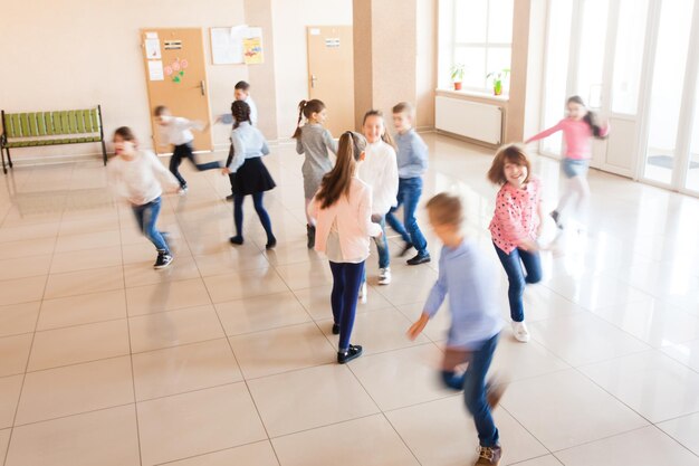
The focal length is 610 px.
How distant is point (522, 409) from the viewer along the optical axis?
10.8 feet

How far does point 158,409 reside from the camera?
3.40 meters

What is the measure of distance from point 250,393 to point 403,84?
16.7ft

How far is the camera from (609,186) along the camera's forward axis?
8.23m

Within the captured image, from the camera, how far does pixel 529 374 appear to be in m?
3.64

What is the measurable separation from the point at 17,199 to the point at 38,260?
3058 millimetres

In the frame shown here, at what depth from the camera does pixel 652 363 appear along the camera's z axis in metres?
3.75

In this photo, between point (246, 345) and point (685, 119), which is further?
point (685, 119)

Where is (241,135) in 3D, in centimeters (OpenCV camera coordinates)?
(-100, -90, 564)

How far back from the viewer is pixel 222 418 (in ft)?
10.8

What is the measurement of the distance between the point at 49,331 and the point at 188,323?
99 centimetres

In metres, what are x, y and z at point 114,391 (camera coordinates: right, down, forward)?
(-1.39, 0.94, 3.59)

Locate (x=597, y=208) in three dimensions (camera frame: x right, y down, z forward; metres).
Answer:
(2.91, -0.29, 7.14)

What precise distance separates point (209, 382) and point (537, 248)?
7.20 ft

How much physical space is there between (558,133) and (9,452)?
9.21 metres

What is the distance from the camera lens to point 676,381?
3.55m

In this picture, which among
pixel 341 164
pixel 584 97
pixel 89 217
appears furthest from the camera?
pixel 584 97

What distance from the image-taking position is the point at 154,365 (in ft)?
12.7

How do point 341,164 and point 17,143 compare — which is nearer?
point 341,164

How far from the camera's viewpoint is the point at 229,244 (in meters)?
6.20

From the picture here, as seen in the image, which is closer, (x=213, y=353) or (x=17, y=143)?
(x=213, y=353)

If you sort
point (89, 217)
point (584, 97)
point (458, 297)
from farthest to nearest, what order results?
point (584, 97) > point (89, 217) > point (458, 297)

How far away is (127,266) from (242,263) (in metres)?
1.07
